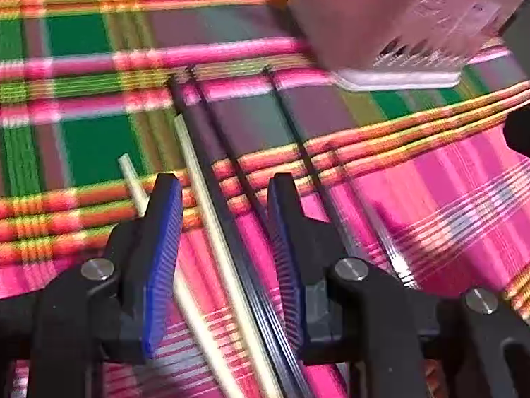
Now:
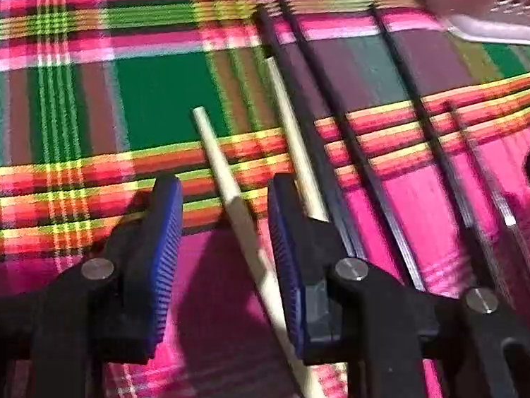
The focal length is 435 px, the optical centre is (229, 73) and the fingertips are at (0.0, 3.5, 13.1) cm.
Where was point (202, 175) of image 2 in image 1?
[125, 206]
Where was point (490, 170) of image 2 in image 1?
[367, 197]
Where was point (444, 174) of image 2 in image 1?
[324, 201]
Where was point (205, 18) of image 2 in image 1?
[128, 86]
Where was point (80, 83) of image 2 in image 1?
[36, 139]
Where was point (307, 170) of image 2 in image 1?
[206, 202]
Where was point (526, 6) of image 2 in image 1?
[409, 56]
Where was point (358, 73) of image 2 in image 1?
[252, 124]
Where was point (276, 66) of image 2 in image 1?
[183, 122]
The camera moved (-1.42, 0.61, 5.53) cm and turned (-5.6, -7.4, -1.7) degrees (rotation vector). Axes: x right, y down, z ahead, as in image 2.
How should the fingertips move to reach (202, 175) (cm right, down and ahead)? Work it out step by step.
In image 1: (125, 206)
Lens distortion: too large to triangulate
Depth by eye ≈ 14.4 cm
Right of the camera = (x - centre x) * depth / focal length = (202 - 229) * 14.4 / 435 = -0.9 cm
Down from the camera = (y - centre y) * depth / focal length = (175 - 73) * 14.4 / 435 = 3.4 cm
From the fingertips = (right, down, depth) - fingertips = (-0.9, 3.4, 14.4) - (0.0, 3.5, 13.1) = (-0.9, -0.1, 1.3) cm
If I closed now, would that point be between the fingertips? maybe
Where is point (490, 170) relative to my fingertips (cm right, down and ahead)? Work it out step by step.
In image 1: (367, 197)
Lens distortion: too large to triangulate
Depth by eye ≈ 17.5 cm
Right of the camera ≈ 12.4 cm
Down from the camera ≈ 4.5 cm
From the fingertips = (right, down, depth) - fingertips = (12.4, 4.5, 17.5) - (0.0, 3.5, 13.1) = (12.4, 1.0, 4.4) cm
If I closed now, would that point be between the fingertips? no
